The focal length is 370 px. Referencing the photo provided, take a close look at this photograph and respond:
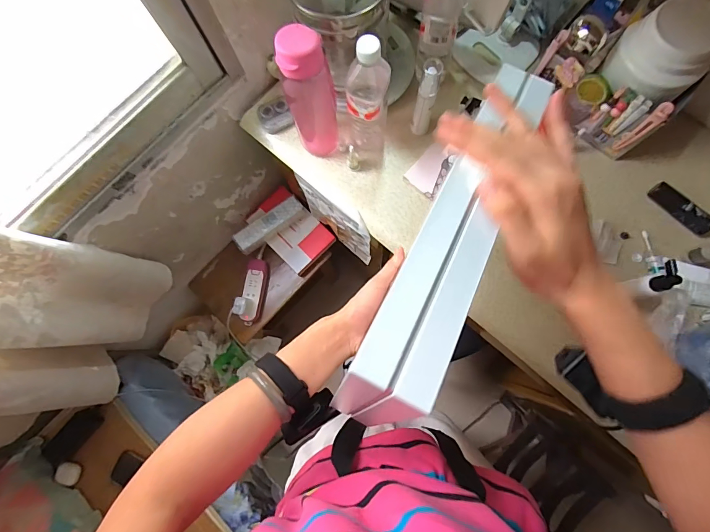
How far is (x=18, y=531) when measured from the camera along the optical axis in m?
0.825

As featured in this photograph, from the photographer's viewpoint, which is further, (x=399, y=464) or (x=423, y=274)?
(x=399, y=464)

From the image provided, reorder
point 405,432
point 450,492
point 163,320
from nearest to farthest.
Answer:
point 450,492, point 405,432, point 163,320

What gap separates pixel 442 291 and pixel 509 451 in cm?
101.8

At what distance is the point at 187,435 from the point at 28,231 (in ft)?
1.439

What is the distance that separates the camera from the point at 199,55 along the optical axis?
571 mm

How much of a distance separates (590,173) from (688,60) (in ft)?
0.631

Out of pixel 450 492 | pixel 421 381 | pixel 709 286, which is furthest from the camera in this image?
pixel 709 286

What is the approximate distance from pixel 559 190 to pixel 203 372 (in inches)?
43.90

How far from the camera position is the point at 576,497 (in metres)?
0.969

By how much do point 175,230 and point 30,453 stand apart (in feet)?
2.135

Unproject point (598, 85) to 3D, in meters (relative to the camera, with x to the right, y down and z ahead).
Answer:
(0.366, -0.273, 0.557)

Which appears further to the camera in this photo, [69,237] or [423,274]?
[69,237]

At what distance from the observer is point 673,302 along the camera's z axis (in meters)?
0.517

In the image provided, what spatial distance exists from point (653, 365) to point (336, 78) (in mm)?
585

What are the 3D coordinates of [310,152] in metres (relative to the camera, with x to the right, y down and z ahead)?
(-0.081, -0.207, 0.673)

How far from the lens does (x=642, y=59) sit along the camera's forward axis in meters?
0.527

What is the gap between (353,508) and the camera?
34.8cm

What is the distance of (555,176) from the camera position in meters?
0.258

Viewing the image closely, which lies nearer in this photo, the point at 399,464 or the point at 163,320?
the point at 399,464

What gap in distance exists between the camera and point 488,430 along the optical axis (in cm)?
124.6

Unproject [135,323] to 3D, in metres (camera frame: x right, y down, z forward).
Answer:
(-0.471, 0.124, 0.797)

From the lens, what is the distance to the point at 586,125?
0.626m
